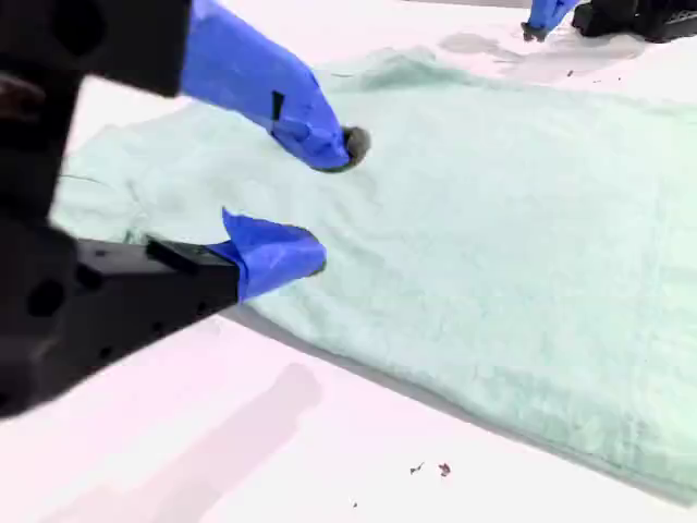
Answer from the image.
What's the depth of the sleeve at [108, 185] in this frame in inches? Reply in plain English.
Looks like 13.1 inches.
Compute the depth of the surface at [180, 463] in camera coordinates. (in inches) Reply in plain English.
The camera is 7.3 inches from the surface at [180, 463].
Camera-to-surface at [236, 161] range in inches? Reply in plain English.
13.1 inches, roughly.
With the surface at [257, 385] as zero, what's the depth of the surface at [412, 111] in inches? Reply in plain English.
Estimated 6.9 inches.
Let me check the distance from the sleeve at [108, 185] to the surface at [412, 111]. (in inches) Reply in plain English.
That's roughly 9.3 inches.
